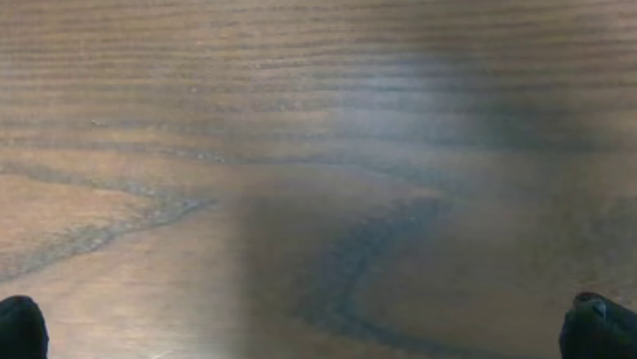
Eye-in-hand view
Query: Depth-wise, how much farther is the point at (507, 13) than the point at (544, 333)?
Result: about 1.3 inches
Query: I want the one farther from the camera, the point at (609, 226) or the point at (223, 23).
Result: the point at (223, 23)
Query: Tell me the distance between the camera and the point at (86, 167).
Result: about 7.6 inches
